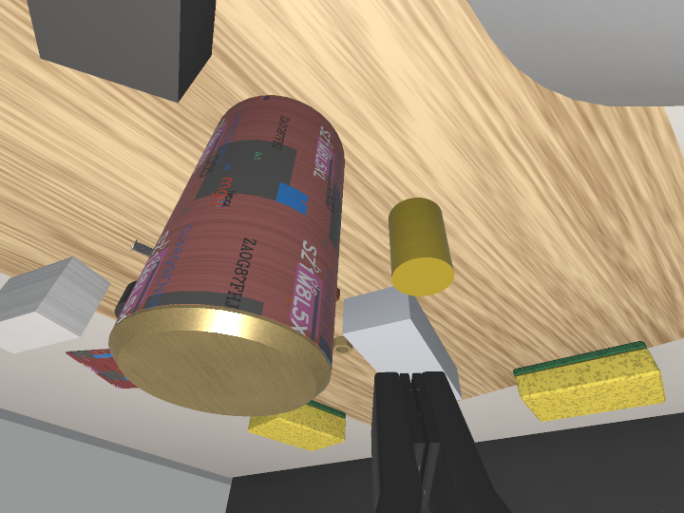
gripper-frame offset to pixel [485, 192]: 3 in right, 1 in up, 5 in forward.
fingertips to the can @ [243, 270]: 2 in.
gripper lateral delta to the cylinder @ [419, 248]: 1 in right.
